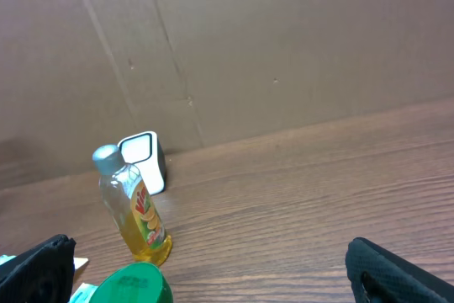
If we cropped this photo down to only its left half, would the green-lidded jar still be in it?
yes
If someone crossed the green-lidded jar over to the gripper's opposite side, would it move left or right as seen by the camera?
right
